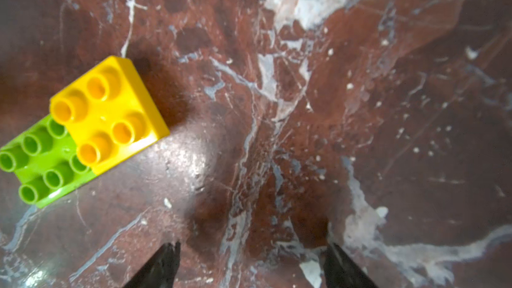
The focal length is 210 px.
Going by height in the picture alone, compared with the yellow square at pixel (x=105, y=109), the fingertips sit lower.
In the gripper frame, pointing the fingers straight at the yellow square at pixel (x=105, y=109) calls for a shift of 5 cm left and 6 cm up.
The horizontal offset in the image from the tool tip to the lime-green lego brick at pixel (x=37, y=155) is 9 cm left.
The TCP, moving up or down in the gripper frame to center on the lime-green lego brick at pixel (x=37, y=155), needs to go 4 cm up.
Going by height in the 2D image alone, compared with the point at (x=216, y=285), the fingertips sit higher.
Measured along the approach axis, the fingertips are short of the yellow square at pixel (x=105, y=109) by 1 cm.
